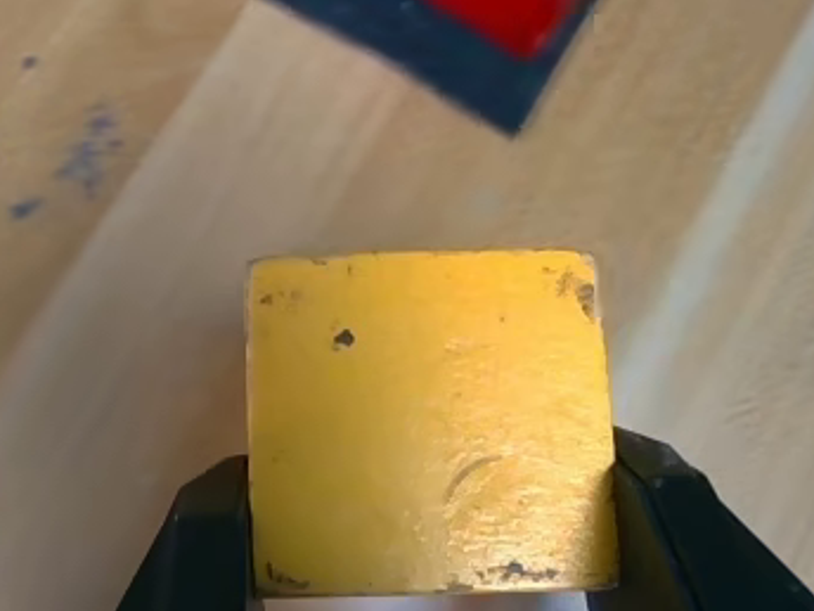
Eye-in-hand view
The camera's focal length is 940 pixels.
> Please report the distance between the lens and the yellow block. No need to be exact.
The yellow block sits about 10 centimetres away.
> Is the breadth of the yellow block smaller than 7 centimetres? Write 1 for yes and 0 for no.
1
